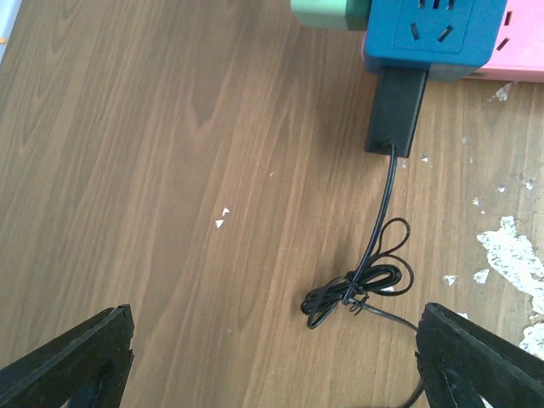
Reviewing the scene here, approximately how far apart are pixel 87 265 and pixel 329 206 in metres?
0.195

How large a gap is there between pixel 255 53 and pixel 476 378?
0.264 metres

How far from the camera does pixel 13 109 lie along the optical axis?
0.310m

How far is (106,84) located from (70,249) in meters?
0.147

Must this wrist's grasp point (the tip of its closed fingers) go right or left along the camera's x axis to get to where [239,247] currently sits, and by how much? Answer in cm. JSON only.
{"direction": "left", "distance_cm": 2.3}

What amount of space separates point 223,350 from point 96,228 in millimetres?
141

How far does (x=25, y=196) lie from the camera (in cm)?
28.8

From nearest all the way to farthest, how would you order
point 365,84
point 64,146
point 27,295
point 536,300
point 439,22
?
1. point 439,22
2. point 536,300
3. point 365,84
4. point 27,295
5. point 64,146

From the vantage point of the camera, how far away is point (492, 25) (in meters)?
0.151

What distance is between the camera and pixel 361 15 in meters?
0.179

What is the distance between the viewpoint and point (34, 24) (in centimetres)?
32.6

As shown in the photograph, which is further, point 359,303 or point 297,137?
point 297,137

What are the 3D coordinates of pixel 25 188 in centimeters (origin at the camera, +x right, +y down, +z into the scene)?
(-21.5, -1.7, 28.9)

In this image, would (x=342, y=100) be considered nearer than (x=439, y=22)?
No

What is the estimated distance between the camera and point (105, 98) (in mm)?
291

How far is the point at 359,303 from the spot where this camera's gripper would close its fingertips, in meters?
0.131

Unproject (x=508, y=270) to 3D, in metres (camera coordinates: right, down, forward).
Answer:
(0.147, 0.039, 0.204)

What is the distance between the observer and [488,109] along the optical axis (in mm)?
225

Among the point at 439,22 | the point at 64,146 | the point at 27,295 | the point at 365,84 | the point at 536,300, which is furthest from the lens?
the point at 64,146

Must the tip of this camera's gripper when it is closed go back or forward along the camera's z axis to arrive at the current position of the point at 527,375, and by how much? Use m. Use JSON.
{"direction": "back", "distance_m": 0.038}

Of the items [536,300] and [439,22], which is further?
[536,300]

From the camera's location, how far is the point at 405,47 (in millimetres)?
162

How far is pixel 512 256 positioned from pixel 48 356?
240 millimetres

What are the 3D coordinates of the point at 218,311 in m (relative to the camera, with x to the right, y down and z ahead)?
(-0.037, 0.073, 0.235)

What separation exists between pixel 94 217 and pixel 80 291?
59mm

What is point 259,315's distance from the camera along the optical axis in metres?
0.229

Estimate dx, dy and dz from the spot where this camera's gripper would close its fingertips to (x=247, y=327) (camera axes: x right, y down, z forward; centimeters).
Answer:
(-1.7, 4.8, 13.4)
